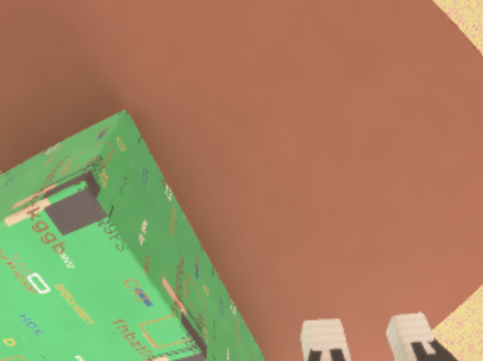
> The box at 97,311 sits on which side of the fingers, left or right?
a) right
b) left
b
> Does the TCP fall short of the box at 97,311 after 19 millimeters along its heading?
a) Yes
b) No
a
